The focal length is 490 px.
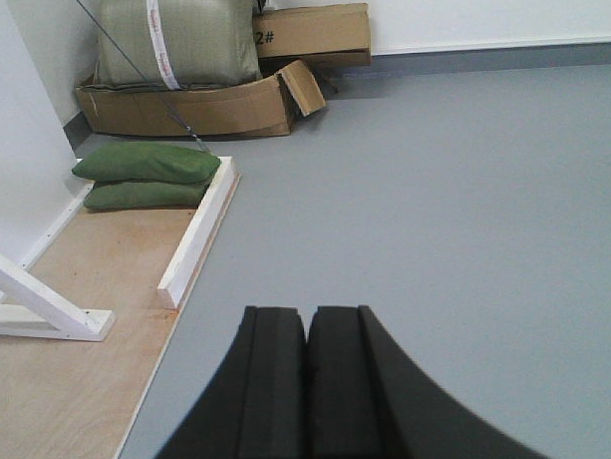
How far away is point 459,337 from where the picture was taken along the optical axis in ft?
3.857

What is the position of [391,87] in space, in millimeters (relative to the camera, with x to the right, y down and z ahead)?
(401, -667, 2287)

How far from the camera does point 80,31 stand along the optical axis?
2.180 metres

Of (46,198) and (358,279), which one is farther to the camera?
(46,198)

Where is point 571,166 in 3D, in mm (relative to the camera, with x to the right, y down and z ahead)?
(883, -211, 1639)

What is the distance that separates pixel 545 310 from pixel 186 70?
57.19 inches

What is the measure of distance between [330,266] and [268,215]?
0.337 meters

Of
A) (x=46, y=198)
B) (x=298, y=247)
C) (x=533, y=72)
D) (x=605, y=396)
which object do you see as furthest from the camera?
(x=533, y=72)

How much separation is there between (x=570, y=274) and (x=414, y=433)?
4.498ft

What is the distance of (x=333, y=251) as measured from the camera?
1458 mm

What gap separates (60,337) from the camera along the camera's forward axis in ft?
4.248

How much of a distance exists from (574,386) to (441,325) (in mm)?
298

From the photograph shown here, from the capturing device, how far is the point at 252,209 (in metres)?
1.675

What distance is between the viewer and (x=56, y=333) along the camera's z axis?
1.289m

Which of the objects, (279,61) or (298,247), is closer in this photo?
(298,247)

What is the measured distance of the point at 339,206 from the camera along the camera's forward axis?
5.348 ft

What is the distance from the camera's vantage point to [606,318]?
1166mm

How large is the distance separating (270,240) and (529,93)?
52.21 inches

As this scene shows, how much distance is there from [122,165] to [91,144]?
679mm

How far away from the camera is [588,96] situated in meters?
1.987

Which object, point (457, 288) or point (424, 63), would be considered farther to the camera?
point (424, 63)

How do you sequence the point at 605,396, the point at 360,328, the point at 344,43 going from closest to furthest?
the point at 360,328 < the point at 605,396 < the point at 344,43

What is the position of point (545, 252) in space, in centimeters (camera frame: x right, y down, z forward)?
(65.4, 6.3, 135.3)
